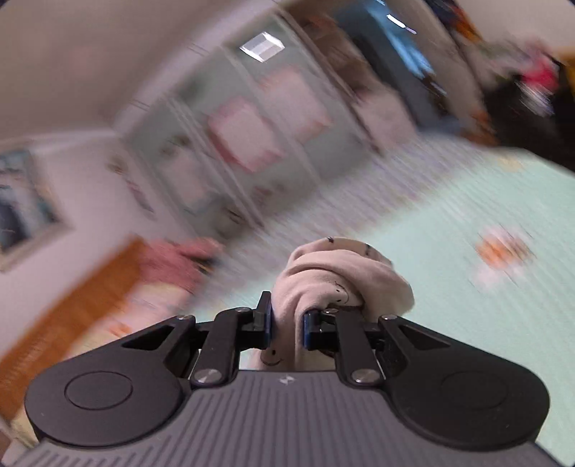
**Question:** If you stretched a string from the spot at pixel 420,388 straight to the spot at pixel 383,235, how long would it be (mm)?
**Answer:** 761mm.

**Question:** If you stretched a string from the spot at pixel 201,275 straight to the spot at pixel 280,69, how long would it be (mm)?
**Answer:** 1747mm.

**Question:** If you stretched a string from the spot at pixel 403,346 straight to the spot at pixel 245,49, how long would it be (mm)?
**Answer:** 2489mm.

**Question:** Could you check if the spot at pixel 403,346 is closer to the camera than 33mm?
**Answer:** No.

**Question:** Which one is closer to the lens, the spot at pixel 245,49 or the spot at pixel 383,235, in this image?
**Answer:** The spot at pixel 383,235.

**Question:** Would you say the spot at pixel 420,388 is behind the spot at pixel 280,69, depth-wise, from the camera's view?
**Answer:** No.

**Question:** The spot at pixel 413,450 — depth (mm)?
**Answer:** 32mm.

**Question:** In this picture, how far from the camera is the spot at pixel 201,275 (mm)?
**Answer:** 1503mm.

